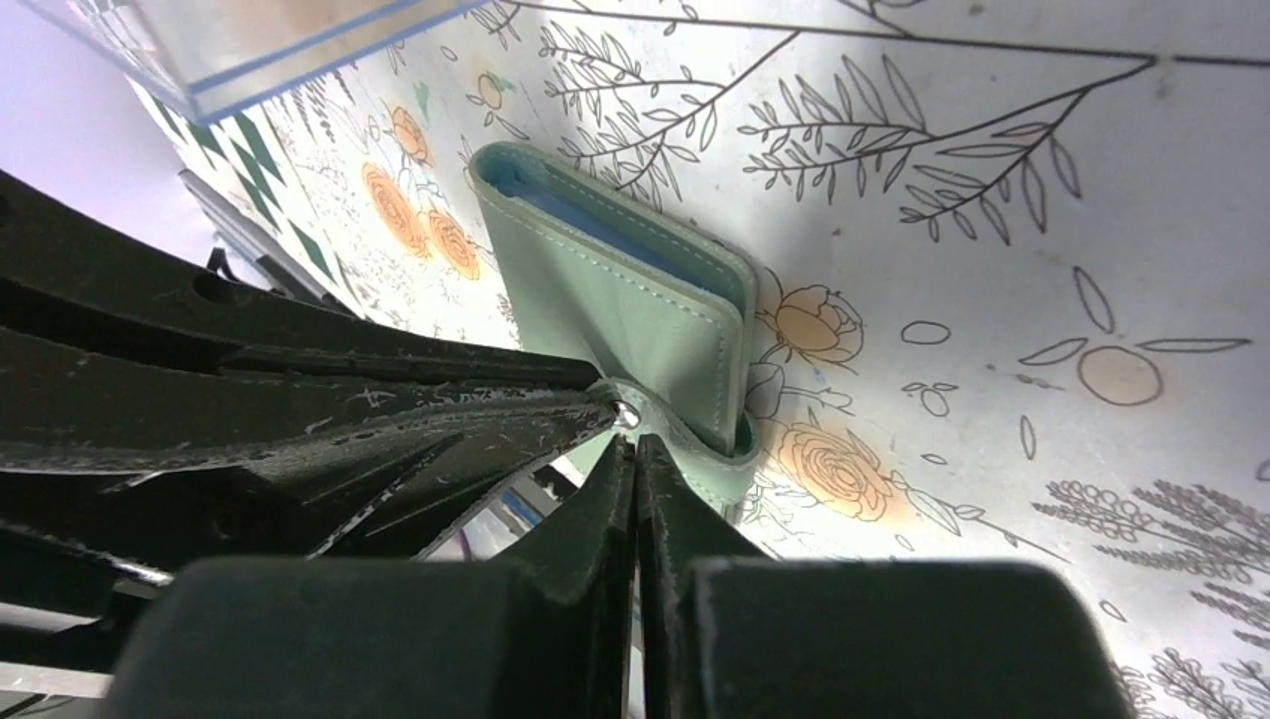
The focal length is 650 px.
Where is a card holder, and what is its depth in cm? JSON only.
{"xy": [632, 295], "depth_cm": 12.7}
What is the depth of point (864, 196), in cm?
9.3
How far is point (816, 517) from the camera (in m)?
0.155
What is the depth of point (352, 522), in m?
0.133
